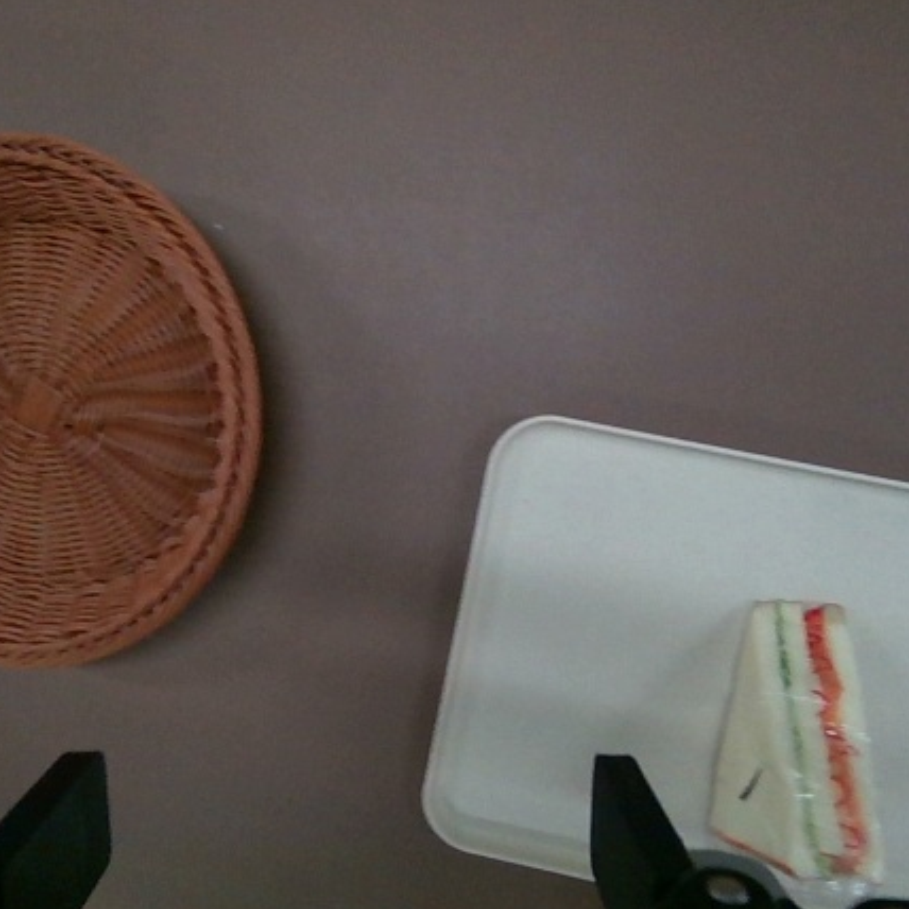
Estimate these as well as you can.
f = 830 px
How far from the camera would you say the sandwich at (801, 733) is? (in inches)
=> 16.6 in
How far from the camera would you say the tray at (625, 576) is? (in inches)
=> 18.5 in
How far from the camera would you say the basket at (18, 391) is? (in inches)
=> 19.4 in
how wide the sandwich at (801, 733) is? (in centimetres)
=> 7.6 cm
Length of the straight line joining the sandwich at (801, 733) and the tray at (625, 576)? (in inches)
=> 4.7 in
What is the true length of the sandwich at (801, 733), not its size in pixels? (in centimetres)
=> 14.0 cm
